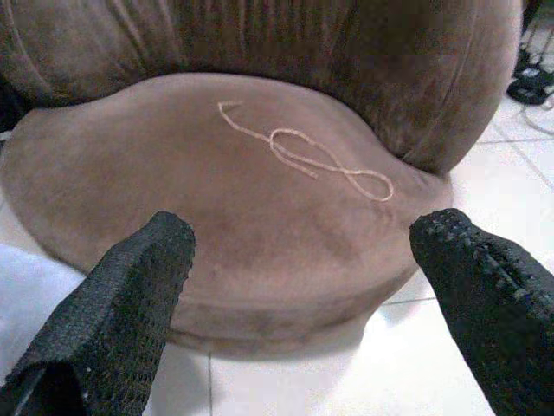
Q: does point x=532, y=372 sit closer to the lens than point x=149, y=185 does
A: Yes
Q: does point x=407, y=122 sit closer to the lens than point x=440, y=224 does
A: No
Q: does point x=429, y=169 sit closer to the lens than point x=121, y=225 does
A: No
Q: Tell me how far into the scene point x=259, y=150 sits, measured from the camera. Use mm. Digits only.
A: 547
